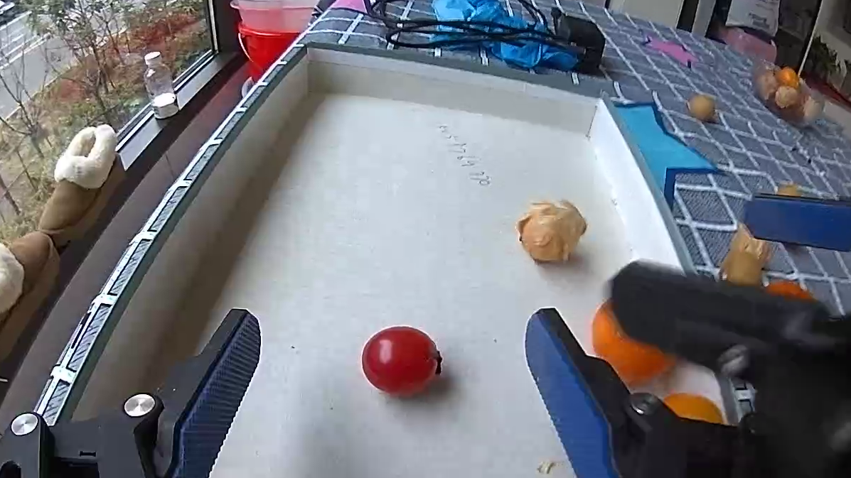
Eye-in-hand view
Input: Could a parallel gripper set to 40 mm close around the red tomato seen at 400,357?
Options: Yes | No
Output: Yes
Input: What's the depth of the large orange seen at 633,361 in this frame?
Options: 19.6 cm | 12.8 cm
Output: 12.8 cm
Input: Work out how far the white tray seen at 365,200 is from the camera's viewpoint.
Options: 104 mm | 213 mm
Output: 213 mm
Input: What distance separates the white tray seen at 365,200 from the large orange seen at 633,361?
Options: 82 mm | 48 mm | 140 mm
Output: 140 mm
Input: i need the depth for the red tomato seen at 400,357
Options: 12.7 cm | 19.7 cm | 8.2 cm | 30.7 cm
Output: 12.7 cm
